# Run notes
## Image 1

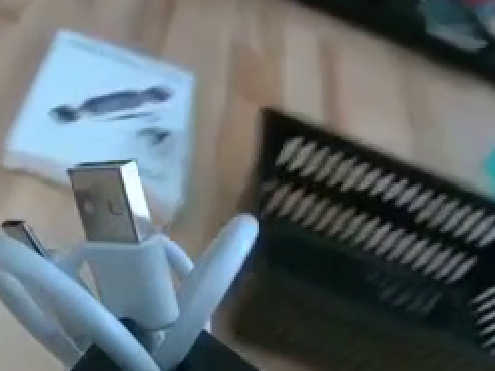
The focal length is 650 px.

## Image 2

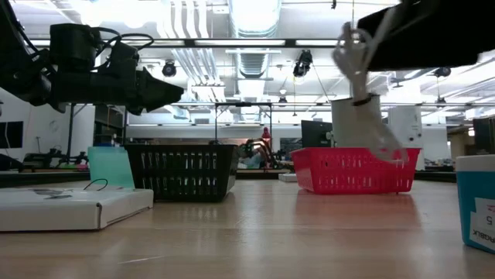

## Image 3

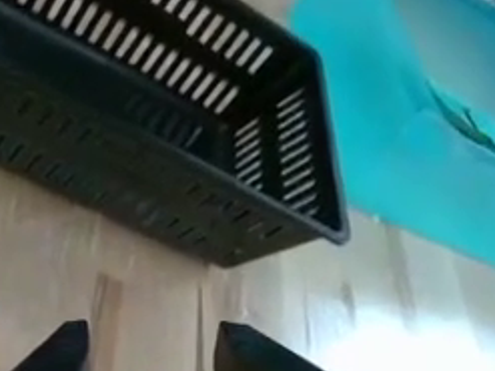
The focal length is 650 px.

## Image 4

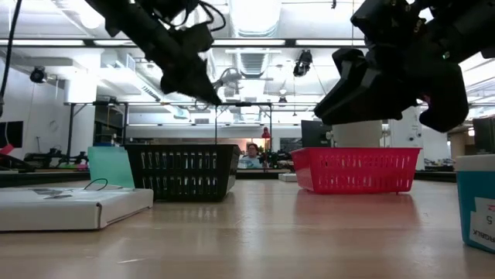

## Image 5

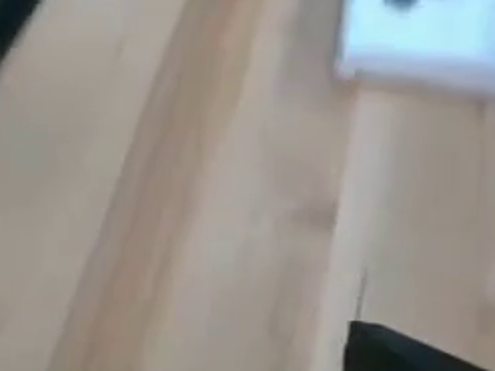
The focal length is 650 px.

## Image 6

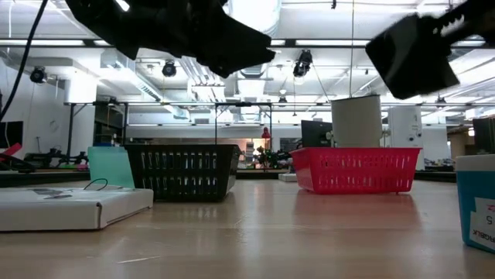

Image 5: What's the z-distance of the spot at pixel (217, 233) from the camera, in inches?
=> ~8.7 inches
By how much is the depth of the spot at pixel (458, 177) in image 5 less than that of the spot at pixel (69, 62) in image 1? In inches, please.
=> 3.9 inches
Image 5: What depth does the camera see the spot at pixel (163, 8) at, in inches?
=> ~11.5 inches
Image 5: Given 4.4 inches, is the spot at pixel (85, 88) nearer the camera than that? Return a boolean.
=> False
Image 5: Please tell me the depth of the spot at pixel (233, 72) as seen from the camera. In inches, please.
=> ~10.6 inches
